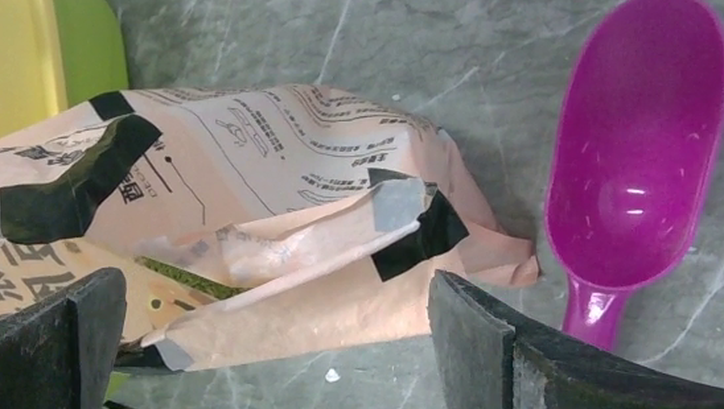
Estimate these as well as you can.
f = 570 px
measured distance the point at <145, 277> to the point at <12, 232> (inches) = 1.5
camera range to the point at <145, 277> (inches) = 6.2
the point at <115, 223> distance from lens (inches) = 6.2
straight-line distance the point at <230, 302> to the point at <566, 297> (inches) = 8.1
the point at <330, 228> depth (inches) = 6.1
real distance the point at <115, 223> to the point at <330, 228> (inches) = 2.4
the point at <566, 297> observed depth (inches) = 12.2
